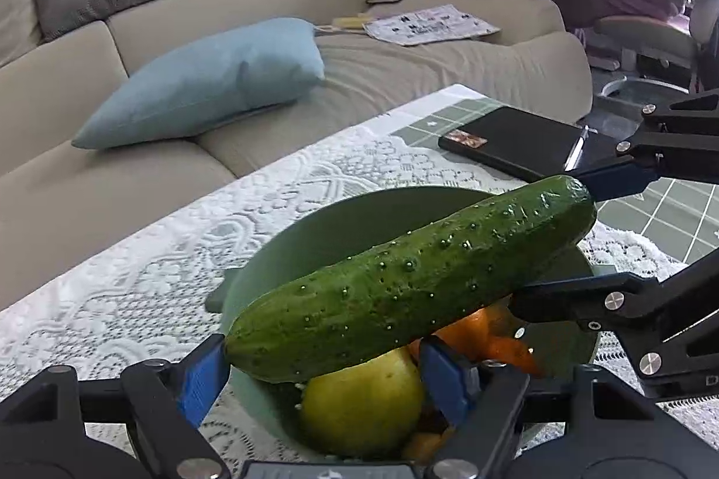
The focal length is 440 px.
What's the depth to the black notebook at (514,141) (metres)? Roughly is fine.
About 0.46 metres.

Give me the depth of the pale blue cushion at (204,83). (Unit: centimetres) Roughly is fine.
About 65 centimetres.

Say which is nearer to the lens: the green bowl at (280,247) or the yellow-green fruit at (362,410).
The yellow-green fruit.

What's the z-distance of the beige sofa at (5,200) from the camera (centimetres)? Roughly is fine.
About 65 centimetres.

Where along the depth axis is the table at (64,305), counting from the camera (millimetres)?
About 393 millimetres.

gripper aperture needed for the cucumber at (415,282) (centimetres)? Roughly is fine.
About 4 centimetres.

